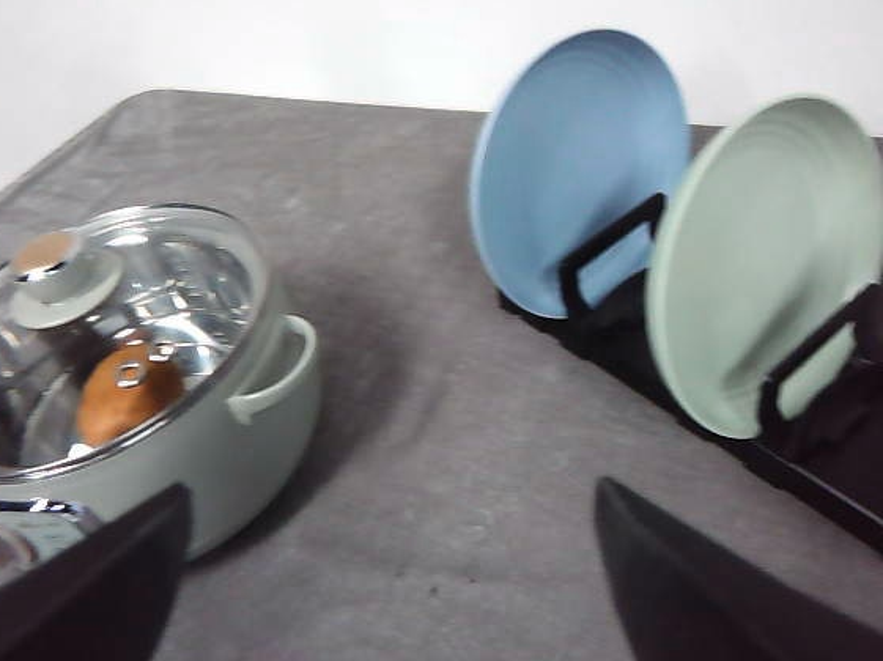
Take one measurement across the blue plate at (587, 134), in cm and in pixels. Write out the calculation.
True size ≈ 19.7 cm
Edges: (484, 264), (660, 58)
Size in the image = √((660 − 484)² + (264 − 58)²) = 271 px
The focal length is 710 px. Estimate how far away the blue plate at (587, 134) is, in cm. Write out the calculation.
Depth = focal length × true size / size in the image = 710 × 19.7 / 271 = 51.6 cm
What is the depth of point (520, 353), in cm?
55.4
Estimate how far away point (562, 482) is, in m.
0.47
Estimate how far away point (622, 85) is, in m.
0.52
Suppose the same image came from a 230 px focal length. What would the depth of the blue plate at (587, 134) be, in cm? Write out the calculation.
Depth = focal length × true size / size in the image = 230 × 19.7 / 271 = 16.7 cm
